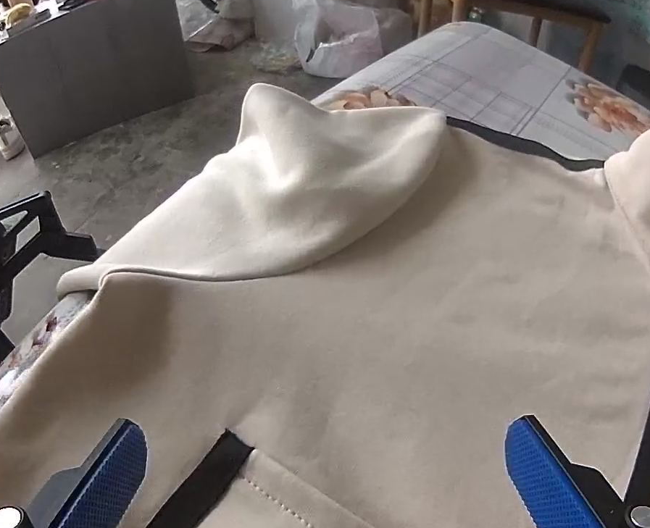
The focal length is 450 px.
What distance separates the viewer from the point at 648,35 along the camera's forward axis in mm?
1046

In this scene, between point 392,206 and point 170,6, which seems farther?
point 170,6

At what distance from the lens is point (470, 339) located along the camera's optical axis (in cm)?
18.1

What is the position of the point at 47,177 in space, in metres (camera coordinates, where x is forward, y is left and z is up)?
(1.064, 0.778, 0.261)

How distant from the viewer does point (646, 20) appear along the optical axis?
1020 millimetres

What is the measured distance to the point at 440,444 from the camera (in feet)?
0.497

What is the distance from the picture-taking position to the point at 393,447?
0.151 meters

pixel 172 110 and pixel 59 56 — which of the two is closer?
pixel 59 56

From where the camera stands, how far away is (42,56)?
90.7cm

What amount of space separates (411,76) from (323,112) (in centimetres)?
10.8

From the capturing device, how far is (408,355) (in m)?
0.176

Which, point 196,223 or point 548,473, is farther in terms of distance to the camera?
point 196,223

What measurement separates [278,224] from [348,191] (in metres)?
0.042

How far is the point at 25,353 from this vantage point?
0.601 feet

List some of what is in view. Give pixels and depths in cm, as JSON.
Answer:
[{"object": "cream jacket", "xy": [390, 334], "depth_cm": 18.2}, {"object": "bed", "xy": [498, 81], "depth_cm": 34.0}, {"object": "grey cabinet", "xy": [93, 45], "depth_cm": 97.0}]

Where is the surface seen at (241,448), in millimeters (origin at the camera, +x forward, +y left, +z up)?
(152, 31, -67)

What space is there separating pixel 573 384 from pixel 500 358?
0.120 feet

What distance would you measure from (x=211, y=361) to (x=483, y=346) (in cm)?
11.4
